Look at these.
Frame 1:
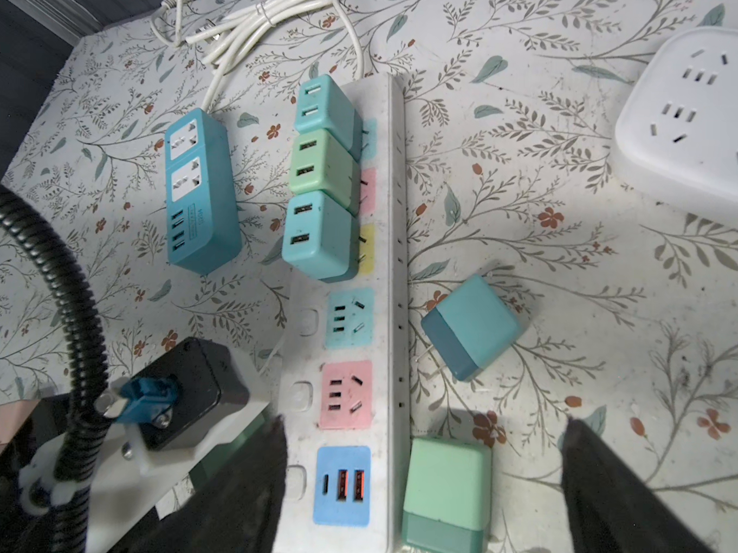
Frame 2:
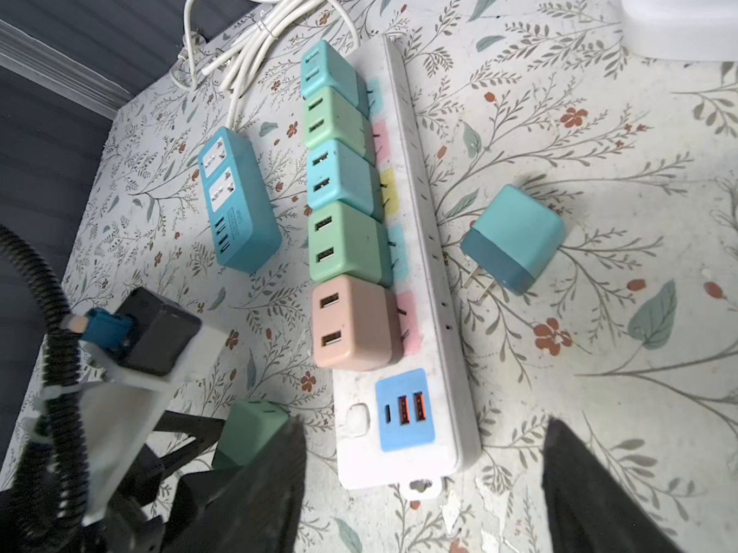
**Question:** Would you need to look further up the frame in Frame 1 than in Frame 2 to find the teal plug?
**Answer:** No.

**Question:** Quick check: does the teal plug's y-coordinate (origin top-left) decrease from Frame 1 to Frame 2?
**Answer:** Yes.

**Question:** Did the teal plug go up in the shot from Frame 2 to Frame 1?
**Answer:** No.

